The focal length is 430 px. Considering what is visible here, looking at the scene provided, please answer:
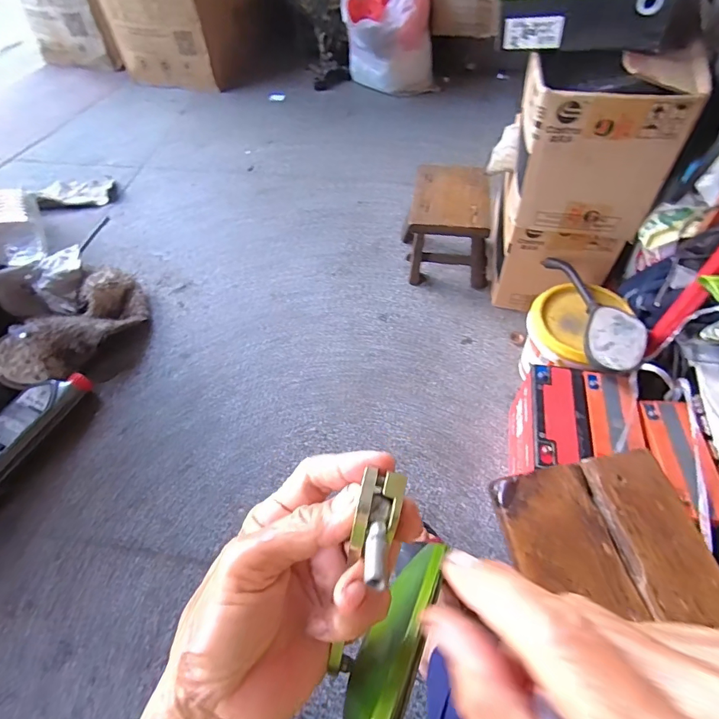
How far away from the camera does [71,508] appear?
755mm

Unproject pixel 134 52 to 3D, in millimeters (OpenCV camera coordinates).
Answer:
(-829, -1132, 1597)

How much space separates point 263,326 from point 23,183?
3.024 feet

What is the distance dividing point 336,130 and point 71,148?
0.859m

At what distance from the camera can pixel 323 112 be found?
1.561 meters

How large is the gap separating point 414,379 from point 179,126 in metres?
1.293

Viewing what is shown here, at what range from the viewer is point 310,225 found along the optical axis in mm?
1189

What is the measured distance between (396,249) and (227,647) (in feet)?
3.384

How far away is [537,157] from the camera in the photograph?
26.40 inches

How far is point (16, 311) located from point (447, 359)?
934mm

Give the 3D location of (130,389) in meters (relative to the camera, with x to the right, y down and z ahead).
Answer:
(-0.475, 0.063, 0.899)

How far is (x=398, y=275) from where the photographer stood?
1066 millimetres

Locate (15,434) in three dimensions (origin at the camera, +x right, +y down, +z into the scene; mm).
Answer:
(-619, 136, 780)

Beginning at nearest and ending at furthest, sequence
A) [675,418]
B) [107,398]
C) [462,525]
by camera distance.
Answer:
[675,418]
[462,525]
[107,398]

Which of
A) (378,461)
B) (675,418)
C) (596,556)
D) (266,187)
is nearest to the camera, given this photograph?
(378,461)

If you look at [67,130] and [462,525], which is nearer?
[462,525]

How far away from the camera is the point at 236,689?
0.179 meters

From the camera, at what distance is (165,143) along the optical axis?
144.7 centimetres

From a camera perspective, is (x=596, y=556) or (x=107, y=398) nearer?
(x=596, y=556)

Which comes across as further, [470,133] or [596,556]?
[470,133]

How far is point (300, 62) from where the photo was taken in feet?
5.716

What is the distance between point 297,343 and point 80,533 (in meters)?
0.523

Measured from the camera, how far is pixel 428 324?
97.9 cm
